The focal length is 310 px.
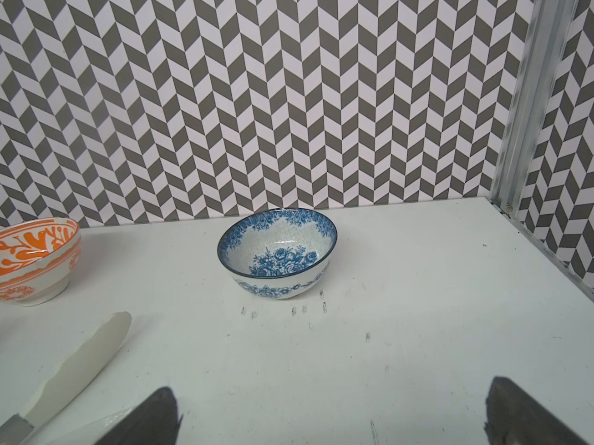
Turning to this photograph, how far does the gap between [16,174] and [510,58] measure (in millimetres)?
720

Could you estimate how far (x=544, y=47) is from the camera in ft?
1.189

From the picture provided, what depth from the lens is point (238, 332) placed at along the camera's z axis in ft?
0.936

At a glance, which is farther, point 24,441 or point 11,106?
point 11,106

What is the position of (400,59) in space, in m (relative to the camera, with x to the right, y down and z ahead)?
(0.137, -0.200, 0.399)

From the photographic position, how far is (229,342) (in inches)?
10.91

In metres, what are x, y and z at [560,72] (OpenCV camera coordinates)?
(0.322, -0.173, 0.362)

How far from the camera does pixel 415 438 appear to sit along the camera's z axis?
199 mm

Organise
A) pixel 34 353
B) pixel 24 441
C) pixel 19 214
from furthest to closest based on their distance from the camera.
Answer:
pixel 19 214, pixel 34 353, pixel 24 441

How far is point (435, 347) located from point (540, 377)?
2.96 inches

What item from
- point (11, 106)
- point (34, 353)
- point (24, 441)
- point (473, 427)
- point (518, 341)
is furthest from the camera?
point (11, 106)

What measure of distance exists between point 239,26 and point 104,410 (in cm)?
39.9

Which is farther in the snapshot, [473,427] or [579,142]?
[579,142]

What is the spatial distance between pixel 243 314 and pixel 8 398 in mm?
190

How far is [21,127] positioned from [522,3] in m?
0.680

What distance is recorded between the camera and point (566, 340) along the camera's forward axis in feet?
0.823

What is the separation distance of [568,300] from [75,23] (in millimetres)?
624

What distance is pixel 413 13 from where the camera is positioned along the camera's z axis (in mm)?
377

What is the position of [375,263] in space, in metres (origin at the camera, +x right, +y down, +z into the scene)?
(0.094, 0.046, 0.354)

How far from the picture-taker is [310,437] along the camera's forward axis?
0.675 ft

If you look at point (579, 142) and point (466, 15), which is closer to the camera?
point (579, 142)

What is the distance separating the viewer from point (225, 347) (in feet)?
0.889

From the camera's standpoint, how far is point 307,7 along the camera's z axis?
0.377 meters
